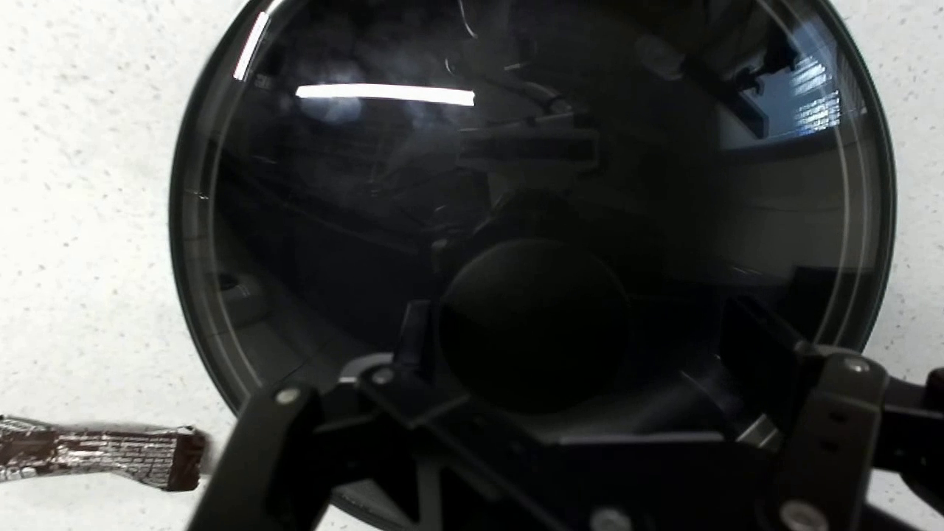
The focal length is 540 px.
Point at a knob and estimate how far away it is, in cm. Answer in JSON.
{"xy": [534, 325], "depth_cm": 14.9}
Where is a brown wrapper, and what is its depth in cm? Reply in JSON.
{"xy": [103, 451], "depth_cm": 28.8}
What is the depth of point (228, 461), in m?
0.089
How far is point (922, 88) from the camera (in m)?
0.248
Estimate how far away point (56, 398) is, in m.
0.309
